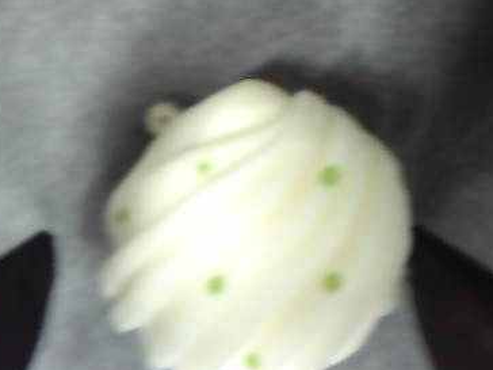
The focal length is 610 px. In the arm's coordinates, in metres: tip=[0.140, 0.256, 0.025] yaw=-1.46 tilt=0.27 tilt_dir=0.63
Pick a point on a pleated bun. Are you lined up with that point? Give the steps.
Pleated bun: at (259, 235)
Going straight down, the gripper lands at: (233, 250)
Error right in the image ≈ 0.006 m
Error up in the image ≈ 0.011 m
Image right, in the arm's axes = (cos(yaw), sin(yaw)) = (cos(-1.46), sin(-1.46)) = (0.111, -0.994)
Image up, in the arm's axes = (-sin(yaw), cos(yaw)) = (0.994, 0.111)
Move = error right * image right + error up * image up = 0.006 * (0.111, -0.994) + 0.011 * (0.994, 0.111) = (0.012, -0.005) m
New position = tip + move = (0.140, 0.256) + (0.012, -0.005) = (0.152, 0.251) m
Distance to move = sqrt(0.012^2 + (-0.005)^2) = 0.013 m
Lined up (within 0.02 m)? 0.013 < 0.02, so yes
